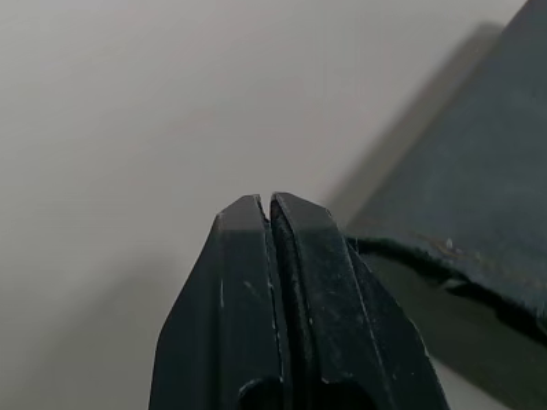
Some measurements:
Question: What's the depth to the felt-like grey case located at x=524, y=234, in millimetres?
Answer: About 120 millimetres.

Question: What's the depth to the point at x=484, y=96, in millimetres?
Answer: About 151 millimetres.

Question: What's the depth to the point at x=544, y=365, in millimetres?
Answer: About 113 millimetres.

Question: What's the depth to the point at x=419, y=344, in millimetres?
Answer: About 66 millimetres.

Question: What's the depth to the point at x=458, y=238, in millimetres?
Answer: About 118 millimetres.

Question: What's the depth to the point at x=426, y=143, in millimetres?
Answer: About 143 millimetres.

